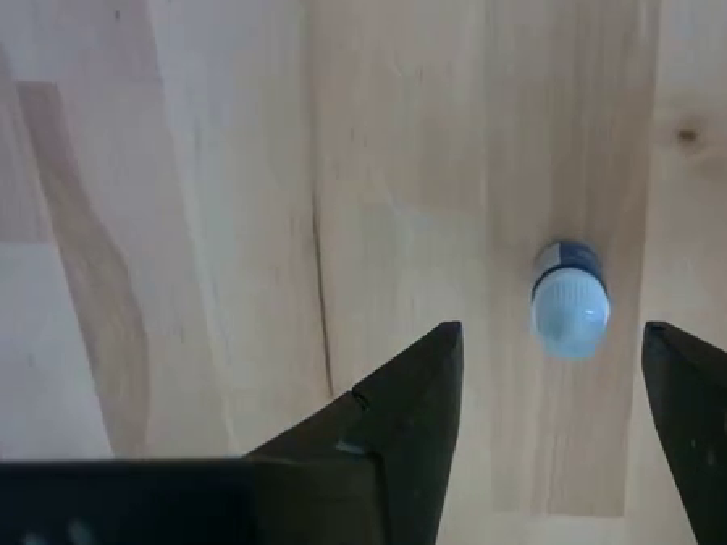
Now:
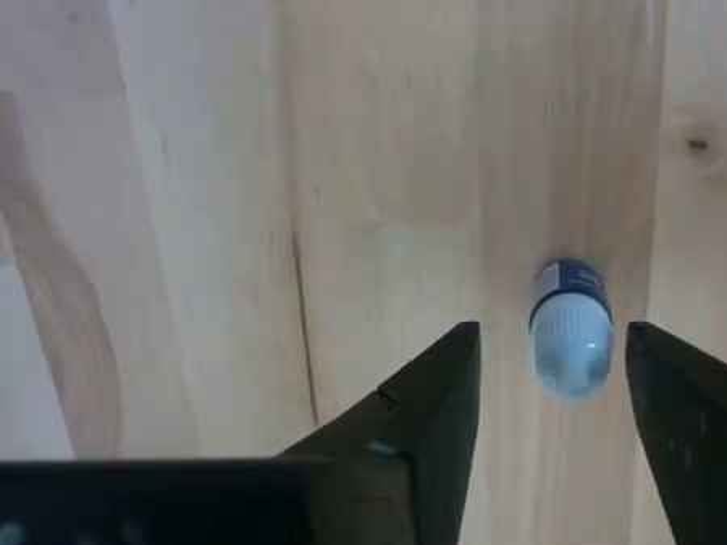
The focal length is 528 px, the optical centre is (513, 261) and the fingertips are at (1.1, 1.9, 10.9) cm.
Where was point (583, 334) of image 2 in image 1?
[581, 302]
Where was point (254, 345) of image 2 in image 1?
[275, 320]
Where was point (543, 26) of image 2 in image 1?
[546, 25]
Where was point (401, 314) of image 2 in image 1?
[413, 291]
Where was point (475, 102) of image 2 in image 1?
[483, 95]
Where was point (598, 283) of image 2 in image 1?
[595, 260]
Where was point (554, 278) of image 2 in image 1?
[555, 256]
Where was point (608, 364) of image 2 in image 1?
[605, 327]
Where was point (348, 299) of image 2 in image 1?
[363, 277]
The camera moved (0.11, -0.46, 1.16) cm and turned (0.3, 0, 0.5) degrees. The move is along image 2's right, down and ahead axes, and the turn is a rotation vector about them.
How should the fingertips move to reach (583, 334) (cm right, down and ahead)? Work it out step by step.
In image 1: (581, 302)
Lens distortion: small
Corrected for the turn = (581, 302) rotated by (-0.3, 0, -0.5) degrees = (581, 304)
Shift in y = 304 - 334 = -30 px
Pixels from centre = 304 - 261 = 43 px
Depth = (focal length * move down - pixels from centre * move ahead) / shift = (528 * (-0.46) - 43 * 1.16) / (-30) = (-242.88 - 49.88) / (-30) = -292.76 / (-30) = 9.8 cm
Right of the camera = (x - centre x) * depth / focal length = (583 - 513) * 9.8 / 528 = 1.3 cm
Down from the camera = (y - centre y) * depth / focal length = (334 - 261) * 9.8 / 528 = 1.4 cm
From the fingertips = (right, down, depth) - fingertips = (1.3, 1.4, 9.8) - (1.1, 1.9, 10.9) = (0.2, -0.5, -1.1) cm
If I closed now, would that point be between the fingertips? yes
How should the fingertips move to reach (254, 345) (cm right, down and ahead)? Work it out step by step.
In image 1: (275, 320)
Lens distortion: small
Corrected for the turn = (275, 320) rotated by (-0.3, 0, -0.5) degrees = (275, 325)
Shift in x = 275 - 254 = 21 px
Pixels from centre = 275 - 513 = -238 px
Depth = (focal length * move right - pixels from centre * move ahead) / shift = (528 * 0.11 - (-238) * 1.16) / 21 = (58.08 - (-276.08)) / 21 = 334.16 / 21 = 15.9 cm
Right of the camera = (x - centre x) * depth / focal length = (254 - 513) * 15.9 / 528 = -7.8 cm
Down from the camera = (y - centre y) * depth / focal length = (345 - 261) * 15.9 / 528 = 2.5 cm
From the fingertips = (right, down, depth) - fingertips = (-7.8, 2.5, 15.9) - (1.1, 1.9, 10.9) = (-8.9, 0.6, 5.0) cm
If I closed now, would that point be between the fingertips? no
